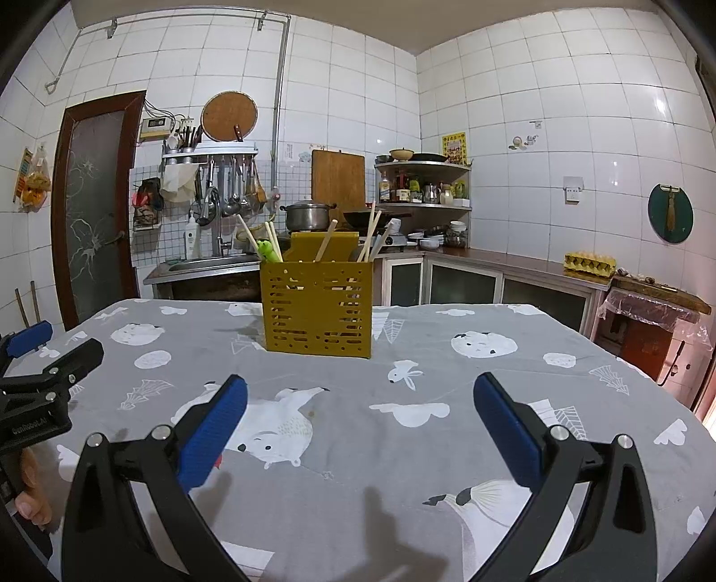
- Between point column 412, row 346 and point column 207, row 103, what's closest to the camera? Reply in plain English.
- Point column 412, row 346 is closer to the camera.
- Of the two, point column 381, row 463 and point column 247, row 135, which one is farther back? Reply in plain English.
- Point column 247, row 135, it's more distant.
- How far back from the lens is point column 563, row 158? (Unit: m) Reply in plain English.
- 1.24 meters from the camera.
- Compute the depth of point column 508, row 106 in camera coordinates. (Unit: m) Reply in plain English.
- That's 1.44 meters.
